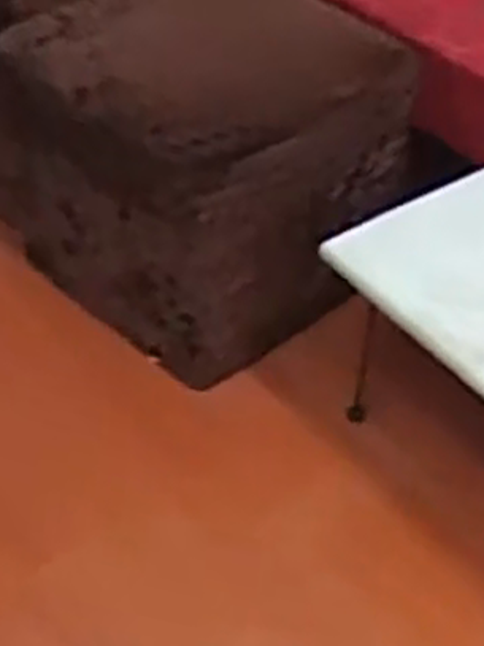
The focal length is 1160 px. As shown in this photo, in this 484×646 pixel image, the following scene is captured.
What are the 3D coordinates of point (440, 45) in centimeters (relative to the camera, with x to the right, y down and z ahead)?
(25.1, -34.7, 149.2)

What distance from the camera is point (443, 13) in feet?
5.166

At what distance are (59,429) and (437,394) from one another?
510 millimetres

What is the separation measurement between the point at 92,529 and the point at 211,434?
205 millimetres

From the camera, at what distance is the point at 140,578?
1.422m

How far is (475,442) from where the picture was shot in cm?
147.8

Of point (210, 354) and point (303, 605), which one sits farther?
point (210, 354)

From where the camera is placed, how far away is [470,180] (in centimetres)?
138.5

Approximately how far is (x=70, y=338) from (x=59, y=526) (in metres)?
0.309

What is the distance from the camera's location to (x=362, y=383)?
1.539m

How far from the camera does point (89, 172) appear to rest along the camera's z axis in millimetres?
1499

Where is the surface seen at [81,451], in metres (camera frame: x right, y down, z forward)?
(-0.213, 0.172, 1.543)

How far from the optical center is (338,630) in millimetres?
1344

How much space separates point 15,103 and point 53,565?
1.883ft

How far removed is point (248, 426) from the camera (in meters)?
1.541

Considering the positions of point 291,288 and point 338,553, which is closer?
point 338,553

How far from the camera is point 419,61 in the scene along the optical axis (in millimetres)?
1488

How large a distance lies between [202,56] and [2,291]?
450 millimetres

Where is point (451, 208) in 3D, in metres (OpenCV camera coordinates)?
(0.241, -0.130, 1.340)

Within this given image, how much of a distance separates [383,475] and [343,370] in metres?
0.162

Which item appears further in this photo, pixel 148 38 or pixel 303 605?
pixel 148 38
